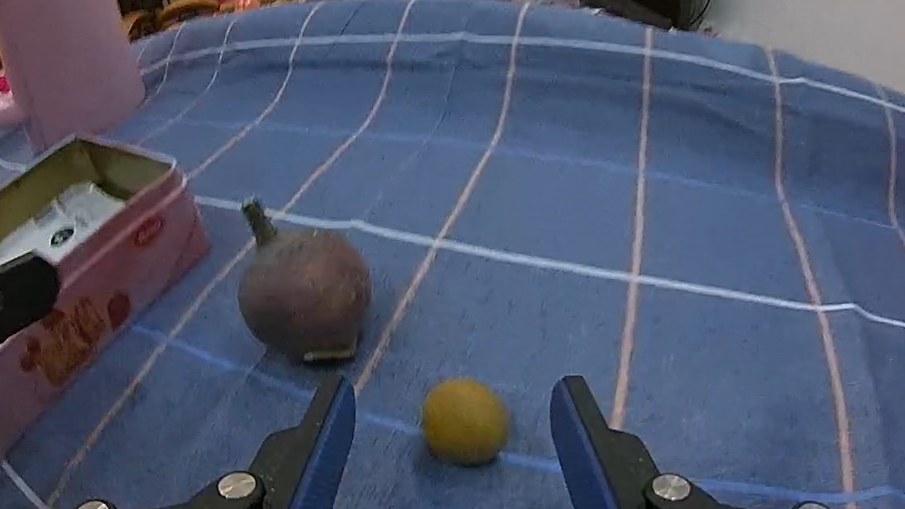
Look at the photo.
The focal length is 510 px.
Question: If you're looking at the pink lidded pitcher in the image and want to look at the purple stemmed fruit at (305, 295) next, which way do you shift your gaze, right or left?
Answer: right

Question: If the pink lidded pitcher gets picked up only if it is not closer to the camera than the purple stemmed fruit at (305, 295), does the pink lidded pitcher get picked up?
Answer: yes

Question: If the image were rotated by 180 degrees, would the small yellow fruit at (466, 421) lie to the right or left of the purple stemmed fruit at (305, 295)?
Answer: left

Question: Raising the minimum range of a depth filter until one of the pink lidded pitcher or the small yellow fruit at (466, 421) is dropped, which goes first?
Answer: the small yellow fruit

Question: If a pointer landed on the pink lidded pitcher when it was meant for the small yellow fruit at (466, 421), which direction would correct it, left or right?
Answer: right

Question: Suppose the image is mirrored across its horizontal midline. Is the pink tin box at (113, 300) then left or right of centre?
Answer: left

